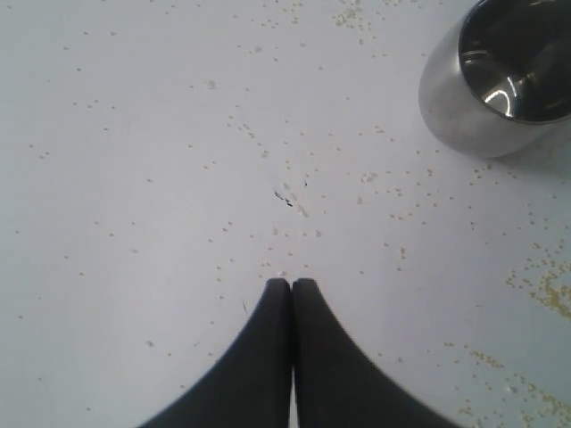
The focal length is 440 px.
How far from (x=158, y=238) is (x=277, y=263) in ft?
0.249

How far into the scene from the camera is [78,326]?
10.56 inches

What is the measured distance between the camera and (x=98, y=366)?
265 mm

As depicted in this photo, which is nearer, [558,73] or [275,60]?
[558,73]

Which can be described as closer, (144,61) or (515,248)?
(515,248)

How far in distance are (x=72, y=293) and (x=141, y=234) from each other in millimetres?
54

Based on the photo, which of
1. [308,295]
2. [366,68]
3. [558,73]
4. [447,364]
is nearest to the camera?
[308,295]

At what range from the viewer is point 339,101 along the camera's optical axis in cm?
28.0

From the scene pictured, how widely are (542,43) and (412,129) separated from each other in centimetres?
8.0

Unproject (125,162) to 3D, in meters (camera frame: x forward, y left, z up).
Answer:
(0.281, 0.101, 0.020)

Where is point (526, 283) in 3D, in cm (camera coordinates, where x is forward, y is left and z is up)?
(25.9, -14.2, -5.3)

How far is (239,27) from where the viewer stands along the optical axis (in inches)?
11.40

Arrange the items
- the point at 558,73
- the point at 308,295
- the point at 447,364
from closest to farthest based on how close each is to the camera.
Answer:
1. the point at 308,295
2. the point at 558,73
3. the point at 447,364

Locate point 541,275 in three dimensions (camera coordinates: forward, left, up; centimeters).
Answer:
(26.0, -15.0, -4.7)

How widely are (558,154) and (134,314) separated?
10.81 inches

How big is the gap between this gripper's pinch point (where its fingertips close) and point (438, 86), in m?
0.151

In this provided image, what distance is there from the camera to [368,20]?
0.286 meters

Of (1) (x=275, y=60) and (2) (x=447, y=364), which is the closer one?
(2) (x=447, y=364)

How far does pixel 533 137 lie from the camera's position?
0.695ft

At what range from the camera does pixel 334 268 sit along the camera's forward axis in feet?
0.872

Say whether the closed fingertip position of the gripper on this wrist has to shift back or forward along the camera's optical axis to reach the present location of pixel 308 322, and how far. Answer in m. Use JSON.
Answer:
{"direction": "back", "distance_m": 0.029}

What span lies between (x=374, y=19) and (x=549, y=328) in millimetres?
215

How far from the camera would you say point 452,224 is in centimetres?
26.6

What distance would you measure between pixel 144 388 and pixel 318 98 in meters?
0.205

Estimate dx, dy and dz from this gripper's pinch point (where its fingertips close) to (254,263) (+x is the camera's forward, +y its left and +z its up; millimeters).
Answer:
(149, 20, -11)

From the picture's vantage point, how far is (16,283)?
273mm

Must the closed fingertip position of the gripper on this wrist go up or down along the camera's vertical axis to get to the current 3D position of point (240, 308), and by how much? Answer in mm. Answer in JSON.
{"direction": "down", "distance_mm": 37}
